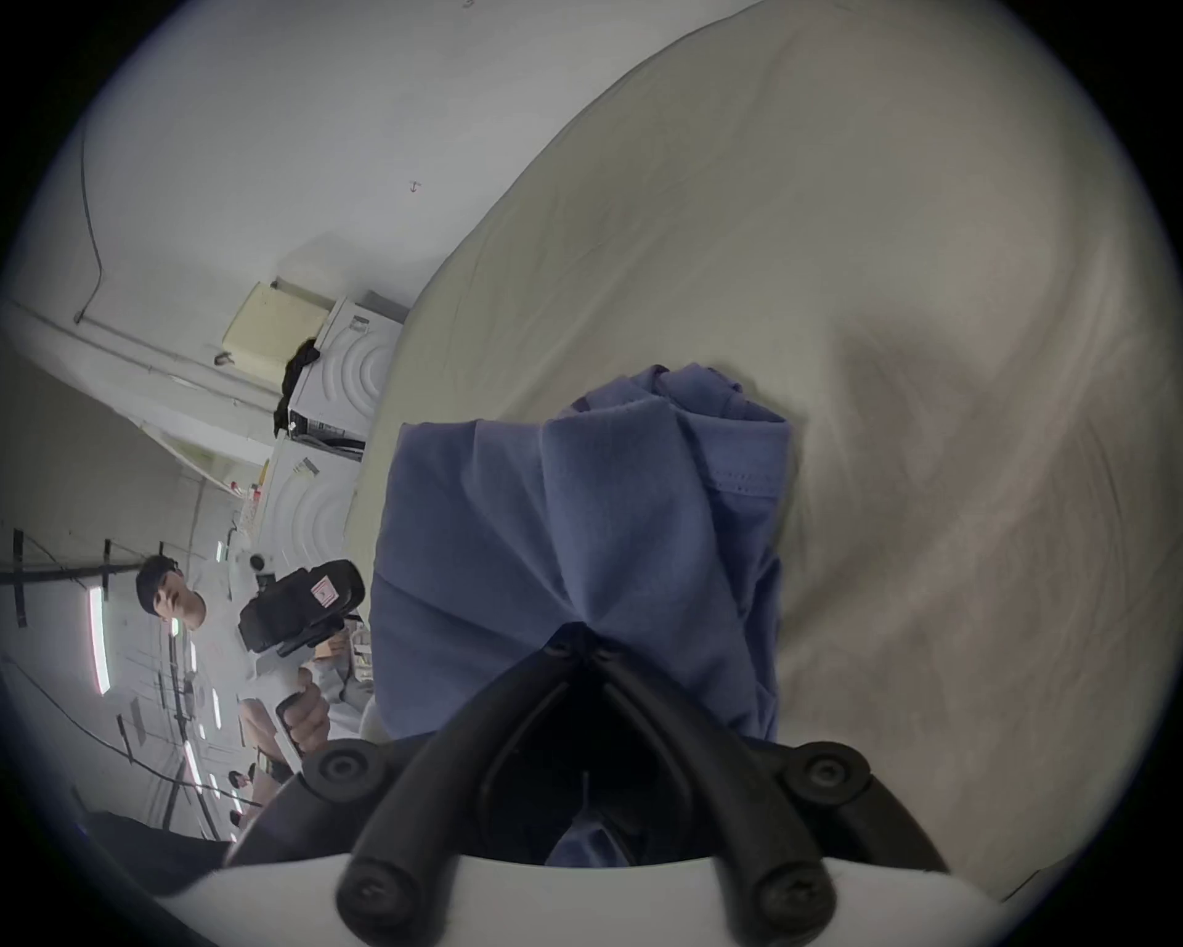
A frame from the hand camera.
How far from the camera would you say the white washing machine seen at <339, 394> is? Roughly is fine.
108 centimetres
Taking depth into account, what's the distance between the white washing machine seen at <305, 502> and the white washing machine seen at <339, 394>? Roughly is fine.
42 centimetres
